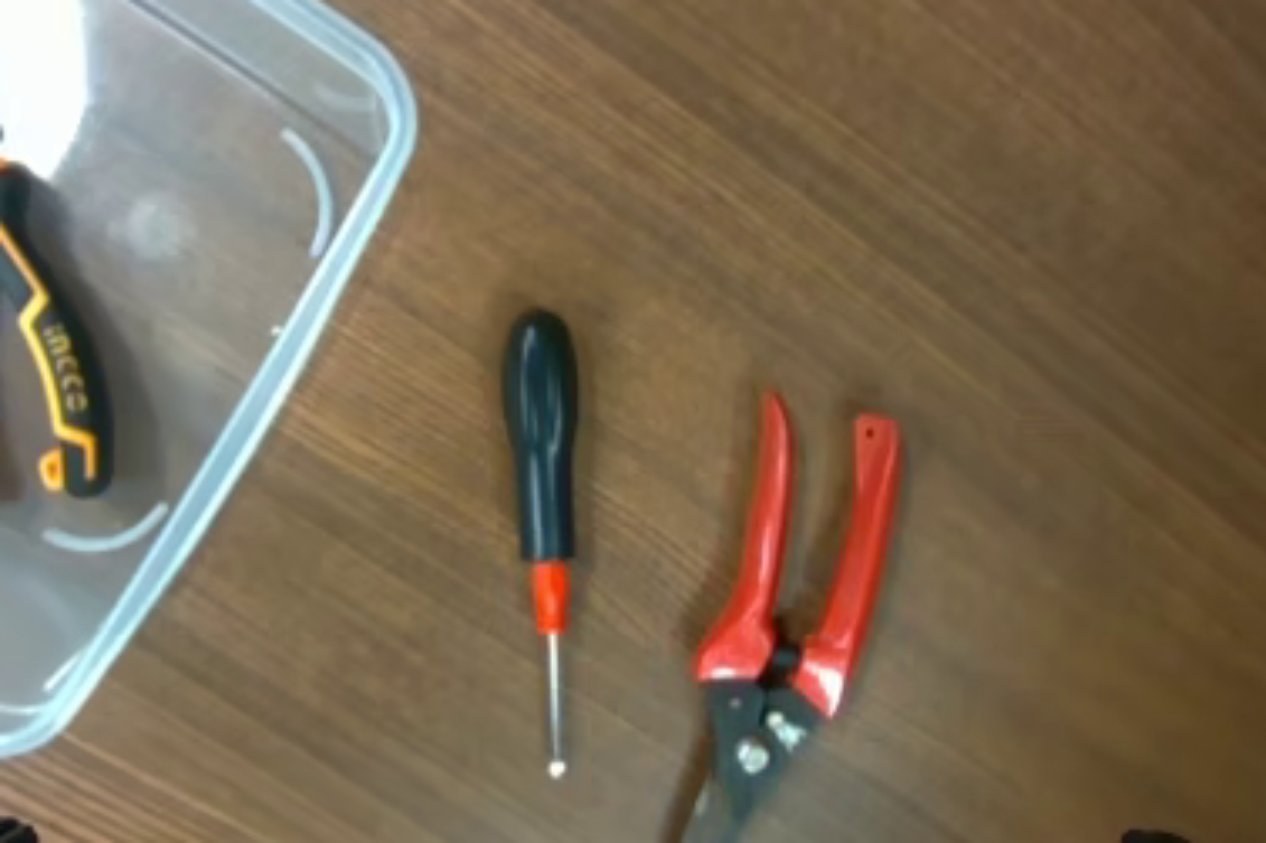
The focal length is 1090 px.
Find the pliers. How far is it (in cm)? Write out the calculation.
Pixel: (774, 683)
Opposite edges: (707, 641), (847, 678)
Apparent size = √((847 − 707)² + (678 − 641)²) = 145 px
Actual size ≈ 4.7 cm
Depth = focal length × actual size / apparent size = 1090 × 4.7 / 145 = 35.3 cm
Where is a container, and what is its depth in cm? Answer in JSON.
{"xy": [199, 102], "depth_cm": 32.3}
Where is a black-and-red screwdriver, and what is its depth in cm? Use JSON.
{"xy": [535, 357], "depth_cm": 32.5}
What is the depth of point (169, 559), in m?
0.339
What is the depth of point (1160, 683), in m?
0.377
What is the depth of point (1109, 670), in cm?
37.5
